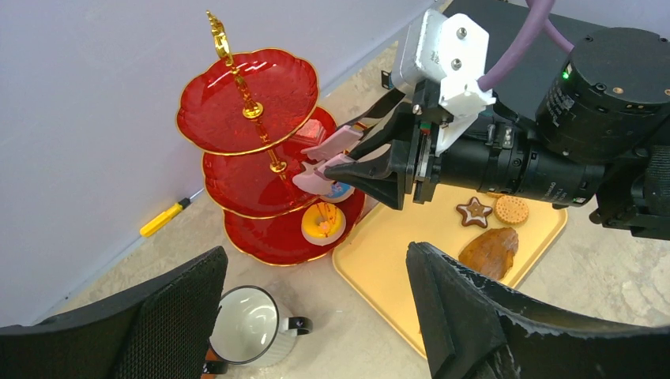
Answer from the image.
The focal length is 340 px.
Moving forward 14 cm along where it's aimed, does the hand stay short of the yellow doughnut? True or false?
true

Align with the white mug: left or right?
left

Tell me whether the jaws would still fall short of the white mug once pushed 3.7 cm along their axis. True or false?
true

